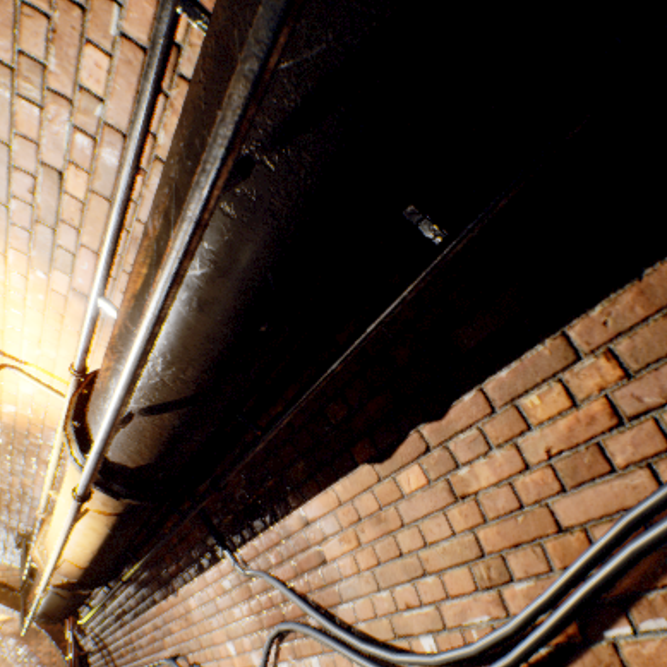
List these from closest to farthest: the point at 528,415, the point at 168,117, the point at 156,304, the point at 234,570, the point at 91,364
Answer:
the point at 156,304 < the point at 528,415 < the point at 168,117 < the point at 91,364 < the point at 234,570

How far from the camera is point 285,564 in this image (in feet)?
8.91

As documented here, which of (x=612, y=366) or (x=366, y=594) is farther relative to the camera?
(x=366, y=594)

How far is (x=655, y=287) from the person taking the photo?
3.94ft

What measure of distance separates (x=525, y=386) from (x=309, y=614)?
1.63 metres

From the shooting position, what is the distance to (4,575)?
7.93m

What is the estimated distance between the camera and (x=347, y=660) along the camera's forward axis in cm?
232

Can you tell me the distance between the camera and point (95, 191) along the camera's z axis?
2114 millimetres

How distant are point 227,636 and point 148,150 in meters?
3.04

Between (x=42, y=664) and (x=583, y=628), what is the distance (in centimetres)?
1506

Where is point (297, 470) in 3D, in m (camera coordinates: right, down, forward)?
(-0.16, 0.63, 2.42)

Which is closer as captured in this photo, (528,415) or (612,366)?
(612,366)

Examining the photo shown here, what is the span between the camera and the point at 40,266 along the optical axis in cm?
251

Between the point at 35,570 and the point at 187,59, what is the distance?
574 centimetres

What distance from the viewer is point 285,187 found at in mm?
951

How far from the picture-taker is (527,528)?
5.04ft

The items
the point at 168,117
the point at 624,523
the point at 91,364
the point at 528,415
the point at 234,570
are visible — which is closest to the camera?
the point at 624,523

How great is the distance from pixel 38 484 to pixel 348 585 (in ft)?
11.1

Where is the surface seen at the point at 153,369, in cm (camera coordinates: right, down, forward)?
(-47, 10, 145)

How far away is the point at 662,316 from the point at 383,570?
1.42m

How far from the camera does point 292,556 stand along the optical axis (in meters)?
2.65

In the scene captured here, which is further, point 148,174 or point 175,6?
point 148,174

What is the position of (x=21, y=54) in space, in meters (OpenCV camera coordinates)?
(-0.95, -0.84, 1.79)
